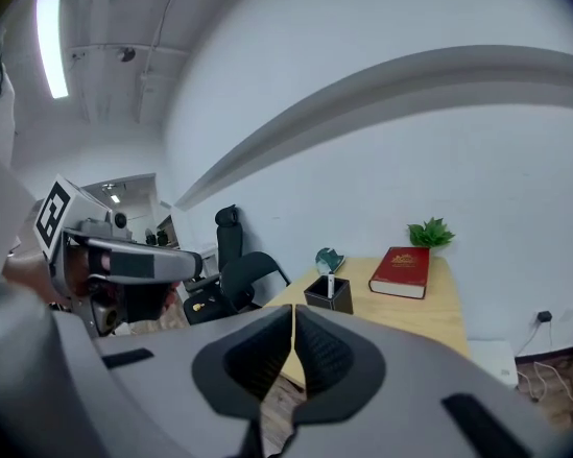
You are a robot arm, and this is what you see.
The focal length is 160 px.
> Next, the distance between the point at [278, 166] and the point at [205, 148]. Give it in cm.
Somewhere around 76.2 cm.
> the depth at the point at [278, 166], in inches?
About 37.3 in.
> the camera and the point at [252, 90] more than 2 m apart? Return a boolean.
False
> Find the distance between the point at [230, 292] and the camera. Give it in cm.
Around 88.4 cm.
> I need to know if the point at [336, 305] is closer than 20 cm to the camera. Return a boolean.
False
